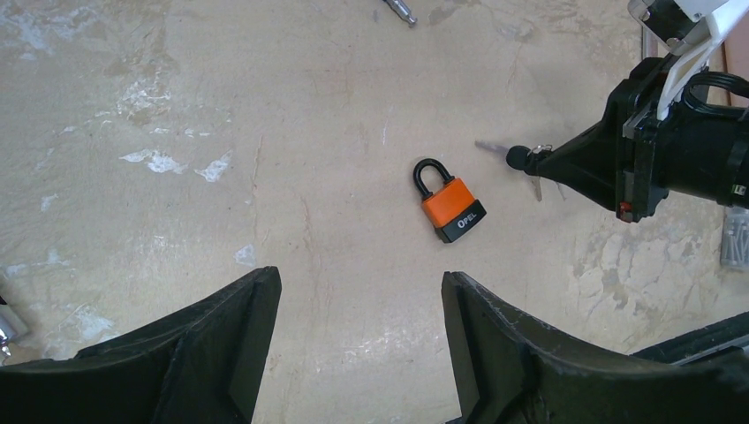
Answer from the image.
The approach depth from the fingertips to the padlock is about 6 inches.
The lateral offset of the padlock from the gripper fingertips is 3 inches right.
